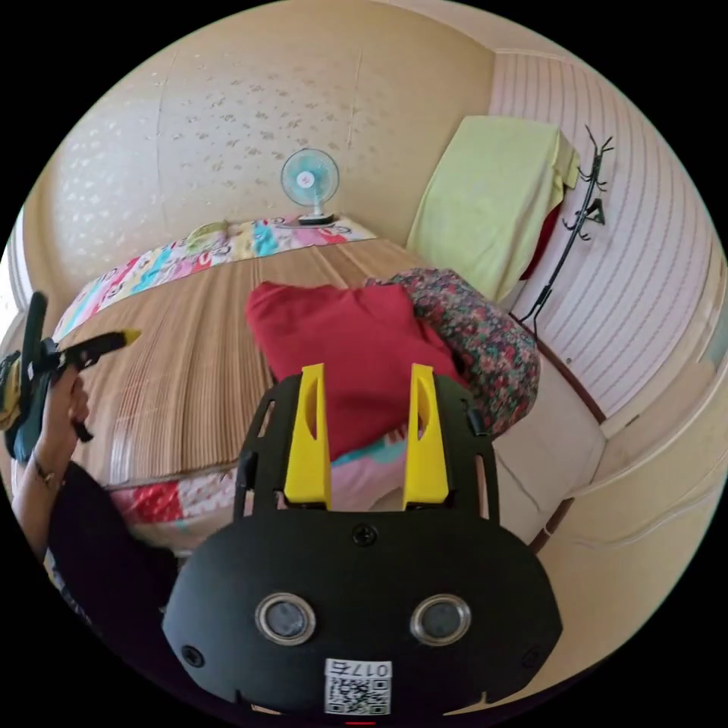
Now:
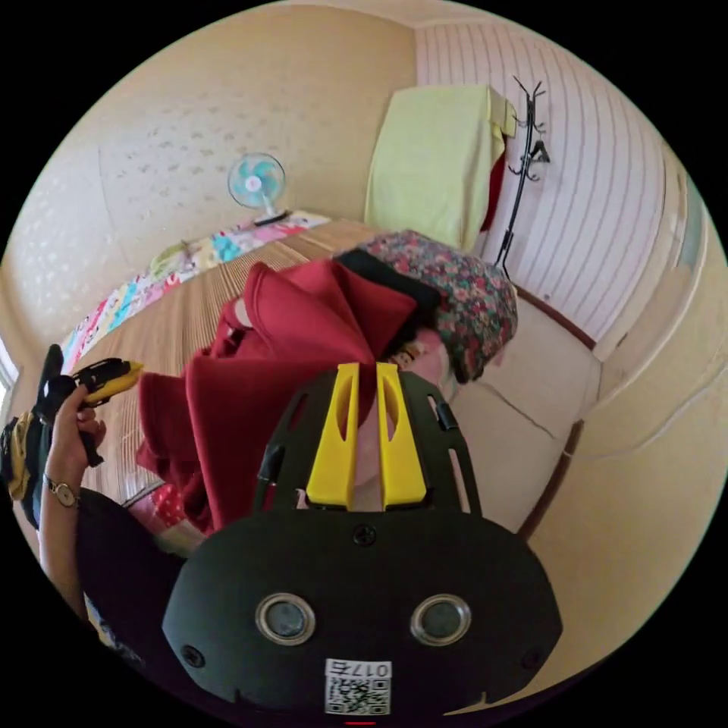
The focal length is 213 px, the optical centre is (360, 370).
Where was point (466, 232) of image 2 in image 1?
[507, 275]
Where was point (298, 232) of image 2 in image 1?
[338, 242]
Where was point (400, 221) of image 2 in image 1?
[443, 252]
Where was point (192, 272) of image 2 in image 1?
[225, 257]
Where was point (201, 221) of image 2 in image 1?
[247, 204]
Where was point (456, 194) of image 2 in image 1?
[505, 237]
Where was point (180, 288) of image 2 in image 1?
[209, 271]
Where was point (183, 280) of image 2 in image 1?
[215, 263]
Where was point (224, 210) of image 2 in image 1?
[273, 198]
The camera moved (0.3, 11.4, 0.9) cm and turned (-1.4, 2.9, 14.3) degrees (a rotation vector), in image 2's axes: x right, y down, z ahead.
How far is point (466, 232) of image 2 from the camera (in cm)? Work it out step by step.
Same point in image 1: (507, 275)
Lens distortion: too large to triangulate
Depth ≈ 163.6 cm
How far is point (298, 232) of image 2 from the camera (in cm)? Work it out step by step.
Same point in image 1: (338, 242)
Lens distortion: too large to triangulate
Depth ≈ 117.9 cm
